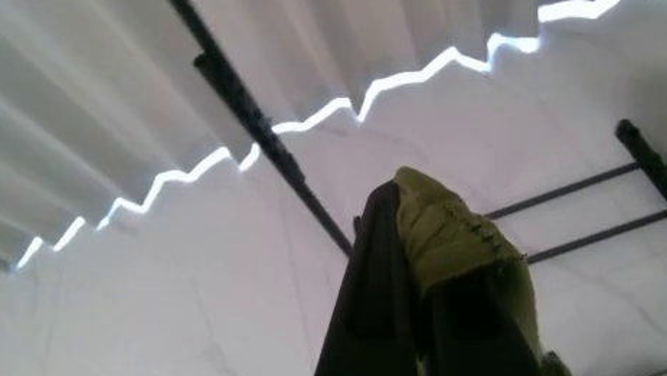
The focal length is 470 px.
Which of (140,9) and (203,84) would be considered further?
(203,84)

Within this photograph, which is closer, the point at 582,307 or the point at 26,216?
the point at 582,307

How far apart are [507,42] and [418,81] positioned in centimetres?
29.8

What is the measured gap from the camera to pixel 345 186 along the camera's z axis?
1.352 meters

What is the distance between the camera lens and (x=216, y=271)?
1.338 meters

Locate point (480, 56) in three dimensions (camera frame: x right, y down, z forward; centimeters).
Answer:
(45.6, -40.2, 141.3)

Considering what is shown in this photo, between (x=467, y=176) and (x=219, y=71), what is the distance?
2.649 ft

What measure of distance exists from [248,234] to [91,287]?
53.8 centimetres

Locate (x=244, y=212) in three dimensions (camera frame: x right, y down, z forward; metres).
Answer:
(-0.264, 0.076, 1.428)

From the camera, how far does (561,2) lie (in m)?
1.392

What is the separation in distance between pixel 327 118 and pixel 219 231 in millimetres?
492

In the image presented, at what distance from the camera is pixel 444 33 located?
141.2 cm

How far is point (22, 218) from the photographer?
1543mm

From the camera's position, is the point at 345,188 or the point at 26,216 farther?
the point at 26,216

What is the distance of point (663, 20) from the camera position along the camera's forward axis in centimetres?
127.5

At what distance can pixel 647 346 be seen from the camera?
853 millimetres

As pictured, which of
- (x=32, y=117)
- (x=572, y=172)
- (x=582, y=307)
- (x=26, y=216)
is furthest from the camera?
(x=26, y=216)

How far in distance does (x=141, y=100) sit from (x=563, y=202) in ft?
3.826

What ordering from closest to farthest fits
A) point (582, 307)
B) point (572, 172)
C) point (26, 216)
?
point (582, 307) < point (572, 172) < point (26, 216)

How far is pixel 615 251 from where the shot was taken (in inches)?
38.27

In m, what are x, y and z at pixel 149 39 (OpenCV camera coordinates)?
(-0.467, -0.379, 1.231)

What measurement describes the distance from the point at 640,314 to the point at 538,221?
0.960 feet

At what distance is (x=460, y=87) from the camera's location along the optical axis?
140.2cm
